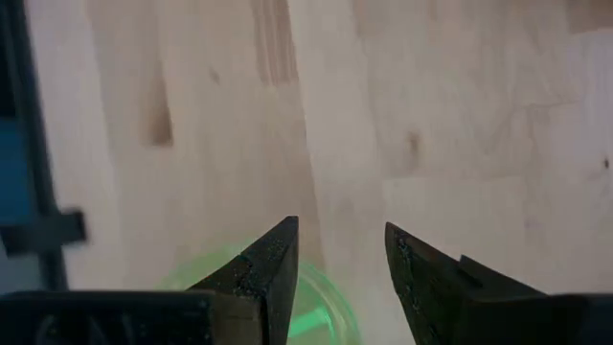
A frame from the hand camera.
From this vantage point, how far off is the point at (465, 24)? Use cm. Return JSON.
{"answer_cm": 21.7}
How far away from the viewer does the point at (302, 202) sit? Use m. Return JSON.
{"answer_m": 0.227}
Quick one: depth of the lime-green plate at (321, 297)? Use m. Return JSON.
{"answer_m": 0.227}
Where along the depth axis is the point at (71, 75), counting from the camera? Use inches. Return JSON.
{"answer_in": 9.0}
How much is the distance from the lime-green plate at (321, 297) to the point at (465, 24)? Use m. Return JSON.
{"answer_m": 0.219}
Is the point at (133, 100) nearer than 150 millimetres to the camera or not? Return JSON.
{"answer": false}
